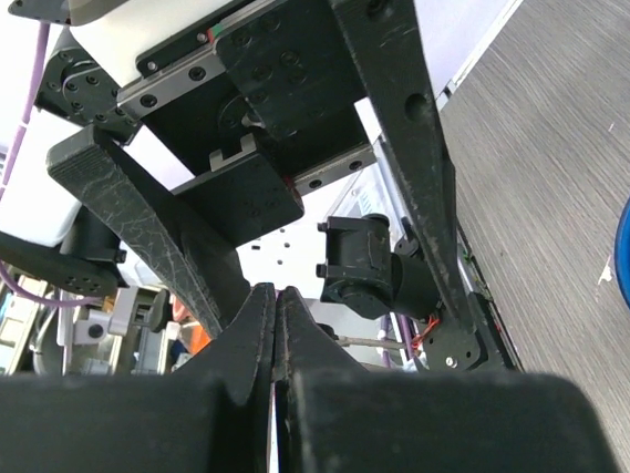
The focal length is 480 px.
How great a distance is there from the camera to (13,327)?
137.69 inches

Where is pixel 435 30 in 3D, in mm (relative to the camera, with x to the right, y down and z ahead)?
(159, -273, 641)

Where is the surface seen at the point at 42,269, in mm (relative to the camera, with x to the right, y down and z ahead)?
(-238, 29, 401)

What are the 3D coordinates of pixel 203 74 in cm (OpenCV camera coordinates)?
(-3.8, -5.5, 16.0)

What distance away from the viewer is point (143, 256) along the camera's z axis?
6.70 inches

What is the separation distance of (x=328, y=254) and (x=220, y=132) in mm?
281

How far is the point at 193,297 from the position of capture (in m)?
0.173

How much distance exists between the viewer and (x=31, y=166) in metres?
0.312

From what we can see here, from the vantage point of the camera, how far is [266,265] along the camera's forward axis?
45.2 centimetres

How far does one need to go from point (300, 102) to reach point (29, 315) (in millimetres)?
4166

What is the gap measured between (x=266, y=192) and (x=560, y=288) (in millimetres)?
304

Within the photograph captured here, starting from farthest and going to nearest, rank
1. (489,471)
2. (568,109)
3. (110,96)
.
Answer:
(568,109) > (110,96) > (489,471)

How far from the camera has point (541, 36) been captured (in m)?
0.498

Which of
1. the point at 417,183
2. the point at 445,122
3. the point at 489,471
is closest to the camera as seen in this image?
the point at 489,471

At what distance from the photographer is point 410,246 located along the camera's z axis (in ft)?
1.885

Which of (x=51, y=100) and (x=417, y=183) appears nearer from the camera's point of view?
(x=417, y=183)

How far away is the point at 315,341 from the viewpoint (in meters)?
0.095

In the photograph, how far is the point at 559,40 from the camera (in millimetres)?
474

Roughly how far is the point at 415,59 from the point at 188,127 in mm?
89

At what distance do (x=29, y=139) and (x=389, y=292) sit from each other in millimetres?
333

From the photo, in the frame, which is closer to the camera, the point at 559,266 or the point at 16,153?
the point at 16,153

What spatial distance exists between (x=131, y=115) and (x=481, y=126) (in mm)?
462

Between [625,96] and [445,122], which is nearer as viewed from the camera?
[625,96]
